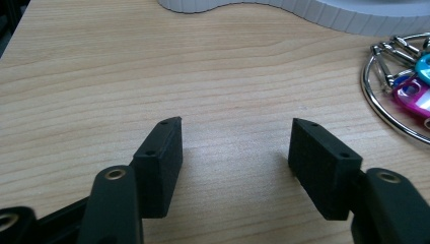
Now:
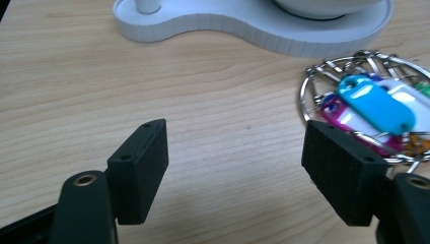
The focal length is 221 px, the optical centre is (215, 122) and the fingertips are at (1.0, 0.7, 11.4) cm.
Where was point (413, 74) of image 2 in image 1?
out of view
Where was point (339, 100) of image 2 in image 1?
[416, 81]
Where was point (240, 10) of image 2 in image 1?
out of view
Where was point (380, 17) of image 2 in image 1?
out of view
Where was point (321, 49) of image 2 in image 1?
[389, 25]
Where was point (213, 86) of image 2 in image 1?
[262, 62]
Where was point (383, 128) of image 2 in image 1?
out of view
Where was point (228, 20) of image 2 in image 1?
out of view
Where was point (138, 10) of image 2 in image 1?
out of view
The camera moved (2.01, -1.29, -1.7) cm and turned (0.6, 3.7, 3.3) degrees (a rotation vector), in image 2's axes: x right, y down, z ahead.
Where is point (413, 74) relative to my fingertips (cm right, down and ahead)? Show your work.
Match in image 1: out of view, so can't triangulate
Depth by eye ≈ 17.0 cm
Right of the camera ≈ 15.4 cm
Down from the camera ≈ -3.7 cm
Offset = (right, down, depth) - fingertips = (15.4, -3.7, 17.0) - (1.0, 0.7, 11.4) = (14.4, -4.4, 5.6) cm
Would the fingertips close on that exact spot? no
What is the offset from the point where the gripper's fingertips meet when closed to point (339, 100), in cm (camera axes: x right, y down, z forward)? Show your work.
Match in image 1: (416, 81)
Lens distortion: small
Corrected for the turn = (416, 81) rotated by (-0.6, -3.7, -3.3) degrees = (389, 75)
Disparity in x = 389 - 339 = 50 px
Pixels from centre = 389 - 215 = 174 px
Depth = (focal length · move right - pixels from centre · move ahead) / disparity = (221 · 2.01 - 174 · (-1.7)) / 50 = (444.21 - (-295.8)) / 50 = 740.01 / 50 = 14.8 cm
Right of the camera = (x - centre x) · depth / focal length = (339 - 215) · 14.8 / 221 = 8.3 cm
Down from the camera = (y - centre y) · depth / focal length = (100 - 122) · 14.8 / 221 = -1.5 cm
Offset = (right, down, depth) - fingertips = (8.3, -1.5, 14.8) - (1.0, 0.7, 11.4) = (7.3, -2.2, 3.4) cm
Would the fingertips close on that exact spot? no
